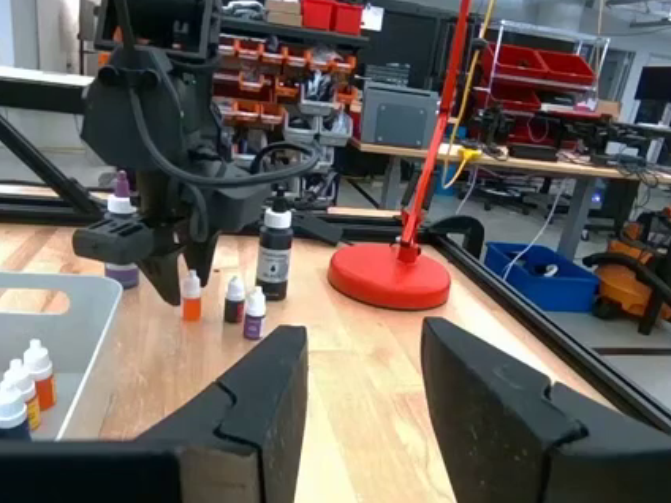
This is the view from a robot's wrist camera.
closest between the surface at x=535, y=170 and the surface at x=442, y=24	the surface at x=535, y=170
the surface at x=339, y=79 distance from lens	8 ft
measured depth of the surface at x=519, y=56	15 ft
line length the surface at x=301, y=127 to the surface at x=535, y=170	4 ft
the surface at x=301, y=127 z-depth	8 ft
